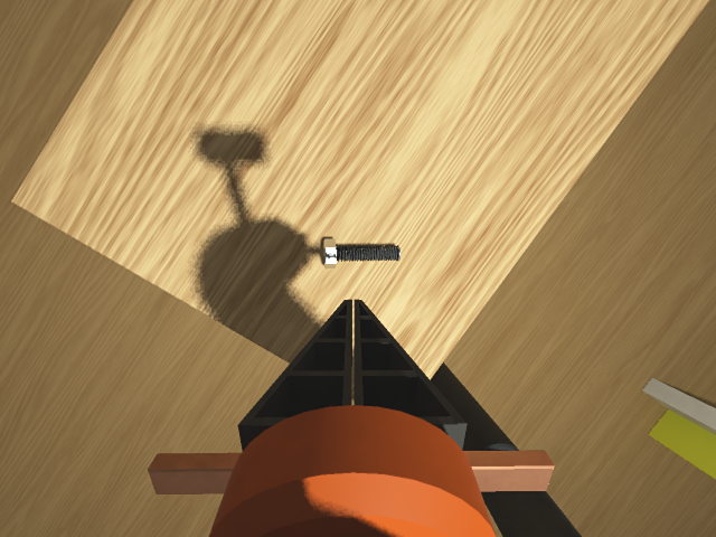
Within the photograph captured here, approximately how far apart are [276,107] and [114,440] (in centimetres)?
163.1

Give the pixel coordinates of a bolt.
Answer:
(357, 253)

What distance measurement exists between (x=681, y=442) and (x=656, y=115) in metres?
1.553

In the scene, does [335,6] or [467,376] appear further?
[467,376]

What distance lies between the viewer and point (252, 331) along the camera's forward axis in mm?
406

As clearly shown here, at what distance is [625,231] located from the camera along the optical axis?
149.8 cm

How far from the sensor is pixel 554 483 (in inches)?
66.35

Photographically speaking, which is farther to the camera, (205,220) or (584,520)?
(584,520)

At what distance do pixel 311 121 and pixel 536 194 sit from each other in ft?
0.987

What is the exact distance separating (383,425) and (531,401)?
6.030 feet

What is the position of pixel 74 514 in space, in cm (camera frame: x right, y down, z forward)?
(-121.8, 105.4, 138.7)

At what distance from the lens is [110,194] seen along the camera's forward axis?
1.183ft

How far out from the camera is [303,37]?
0.359 meters

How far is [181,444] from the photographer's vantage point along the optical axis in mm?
1397

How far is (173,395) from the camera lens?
1358 mm

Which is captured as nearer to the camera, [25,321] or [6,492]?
[25,321]

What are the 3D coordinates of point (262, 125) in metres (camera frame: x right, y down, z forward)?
(-0.109, -0.163, 0.369)

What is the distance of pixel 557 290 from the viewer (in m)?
1.504
